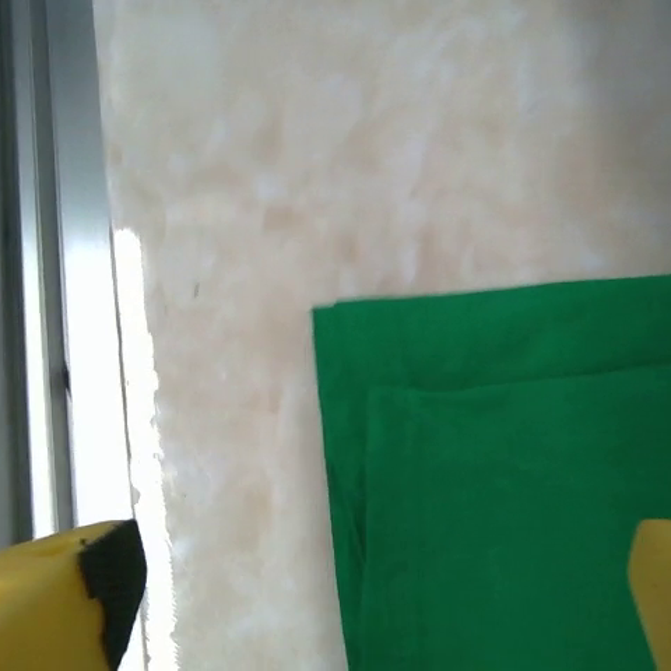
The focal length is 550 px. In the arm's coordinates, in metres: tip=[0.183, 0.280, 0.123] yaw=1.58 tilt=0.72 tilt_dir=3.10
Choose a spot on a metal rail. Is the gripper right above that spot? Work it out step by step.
Metal rail: at (21, 281)
Going straight down, the gripper lands at: (372, 520)
Gap right in the picture ≈ -0.130 m
Gap up in the picture ≈ 0.085 m
Picture right, in the arm's axes = (cos(yaw), sin(yaw)) = (cos(1.58), sin(1.58)) = (-0.009, 1.000)
Picture up, in the arm's axes = (-sin(yaw), cos(yaw)) = (-1.000, -0.009)
Move = gap right × picture right + gap up × picture up = -0.130 × (-0.009, 1.000) + 0.085 × (-1.000, -0.009) = (-0.084, -0.131) m
Goal = tip + move = (0.183, 0.280) + (-0.084, -0.131) = (0.099, 0.149) m
Distance to move = √((-0.084)² + (-0.131)²) = 0.156 m
Lined up (within 0.02 m)? 0.156 ≥ 0.02, so no
